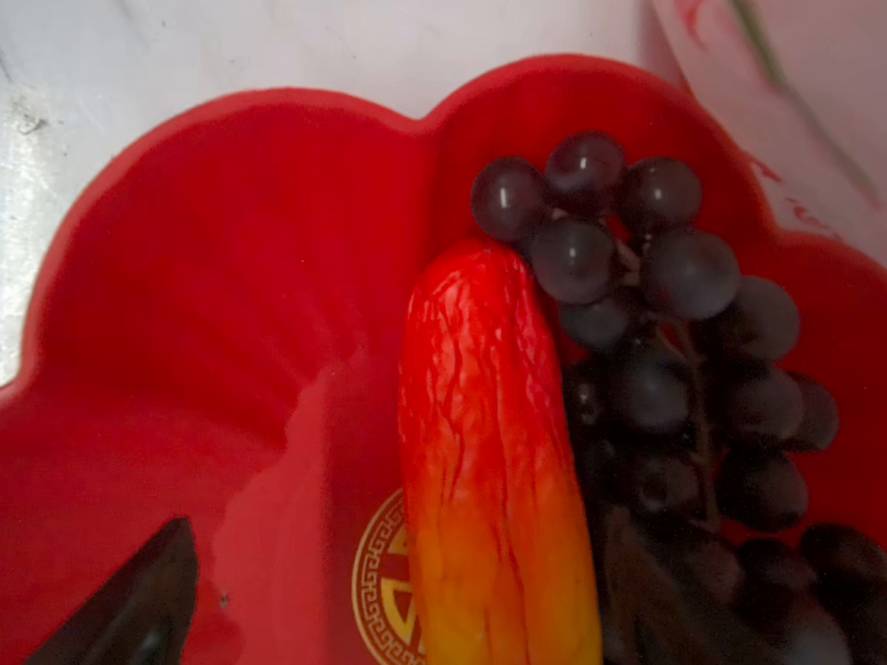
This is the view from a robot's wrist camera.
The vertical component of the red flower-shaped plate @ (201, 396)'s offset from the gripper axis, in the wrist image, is 3 mm up.
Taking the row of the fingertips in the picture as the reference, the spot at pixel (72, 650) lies below it.
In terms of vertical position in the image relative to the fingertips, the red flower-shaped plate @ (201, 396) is further up.
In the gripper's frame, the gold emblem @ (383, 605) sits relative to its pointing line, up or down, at 61 mm down.
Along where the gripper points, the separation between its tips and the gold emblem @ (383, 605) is 28 mm.
